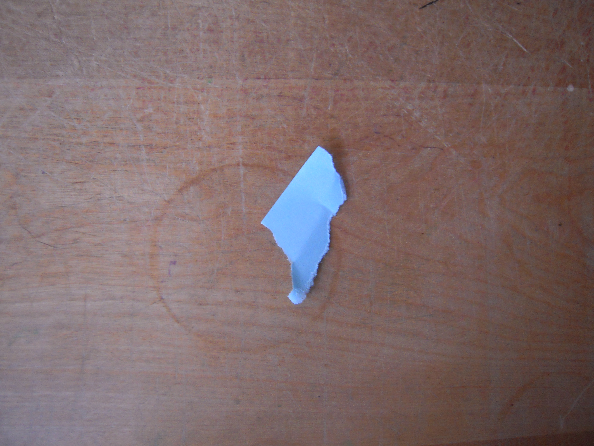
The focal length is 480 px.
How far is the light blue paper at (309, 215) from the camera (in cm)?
20.9
